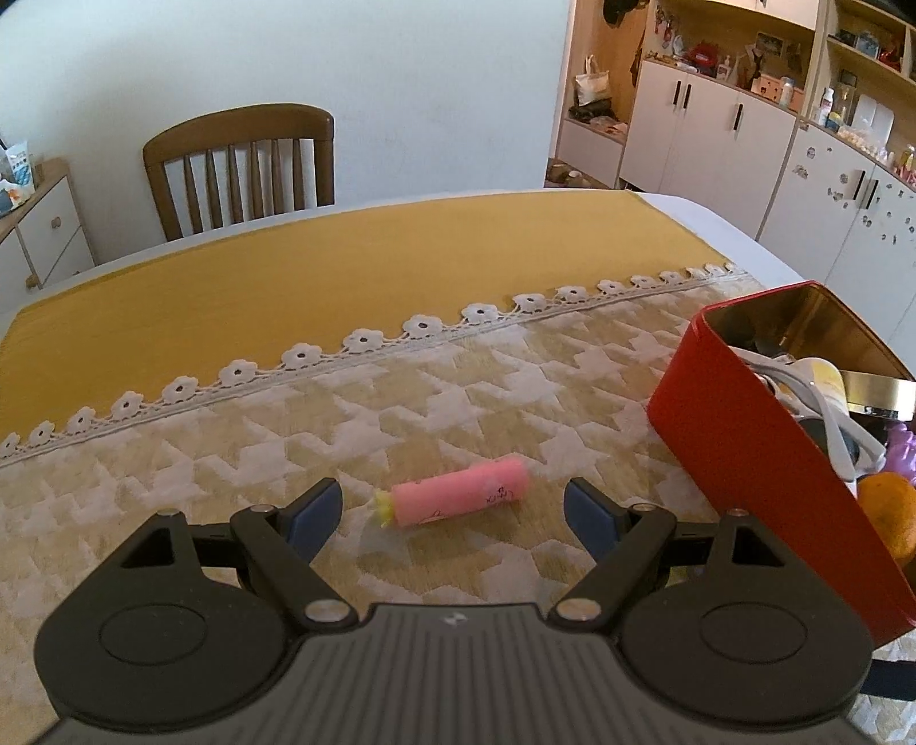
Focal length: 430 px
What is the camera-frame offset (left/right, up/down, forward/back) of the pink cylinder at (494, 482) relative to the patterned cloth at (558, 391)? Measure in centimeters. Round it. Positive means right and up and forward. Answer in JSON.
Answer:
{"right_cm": -4, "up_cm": -3, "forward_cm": -6}
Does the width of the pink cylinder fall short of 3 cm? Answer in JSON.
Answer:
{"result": true}
